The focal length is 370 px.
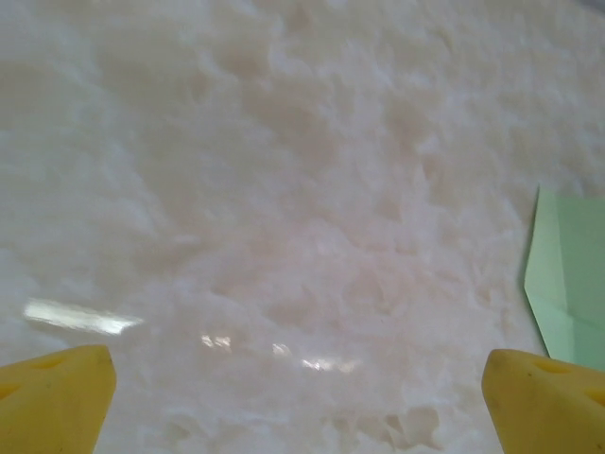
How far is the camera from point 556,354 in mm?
287

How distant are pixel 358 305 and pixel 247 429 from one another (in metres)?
0.101

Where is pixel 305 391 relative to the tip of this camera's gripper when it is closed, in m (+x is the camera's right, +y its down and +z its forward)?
(0.005, 0.064, 0.133)

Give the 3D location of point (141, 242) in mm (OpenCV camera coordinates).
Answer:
(-91, 7, 217)

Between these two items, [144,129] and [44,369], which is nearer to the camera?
[44,369]

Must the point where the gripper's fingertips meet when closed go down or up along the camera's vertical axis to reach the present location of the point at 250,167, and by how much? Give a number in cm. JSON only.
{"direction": "up", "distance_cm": 7.5}

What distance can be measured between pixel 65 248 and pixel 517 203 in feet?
1.079

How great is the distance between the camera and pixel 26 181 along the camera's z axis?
20.6cm

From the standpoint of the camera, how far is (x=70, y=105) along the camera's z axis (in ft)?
0.722

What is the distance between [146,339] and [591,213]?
376 mm

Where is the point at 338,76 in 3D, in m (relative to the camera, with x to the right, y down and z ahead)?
(0.032, -0.116, 0.279)

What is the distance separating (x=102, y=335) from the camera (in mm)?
202

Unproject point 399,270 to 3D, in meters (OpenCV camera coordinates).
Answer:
(0.072, 0.028, 0.261)

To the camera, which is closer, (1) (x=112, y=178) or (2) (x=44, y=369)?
(2) (x=44, y=369)

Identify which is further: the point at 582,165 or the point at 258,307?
the point at 582,165

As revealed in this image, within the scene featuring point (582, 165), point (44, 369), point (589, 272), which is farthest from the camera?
point (582, 165)

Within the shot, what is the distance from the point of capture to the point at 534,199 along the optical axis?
0.312m

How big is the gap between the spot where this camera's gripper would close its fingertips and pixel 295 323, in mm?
142

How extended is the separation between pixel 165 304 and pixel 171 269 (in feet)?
0.067

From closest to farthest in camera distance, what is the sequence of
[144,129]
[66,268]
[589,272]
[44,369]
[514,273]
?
[44,369] < [66,268] < [144,129] < [514,273] < [589,272]

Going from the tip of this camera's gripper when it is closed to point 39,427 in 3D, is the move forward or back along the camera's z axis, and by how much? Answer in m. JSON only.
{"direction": "back", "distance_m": 0.025}

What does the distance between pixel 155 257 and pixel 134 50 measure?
0.135 m

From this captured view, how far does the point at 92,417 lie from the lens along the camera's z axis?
86 mm

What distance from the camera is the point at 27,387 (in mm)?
69

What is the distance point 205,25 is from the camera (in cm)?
25.5

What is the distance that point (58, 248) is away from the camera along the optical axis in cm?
20.4

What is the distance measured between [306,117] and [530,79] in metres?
0.230
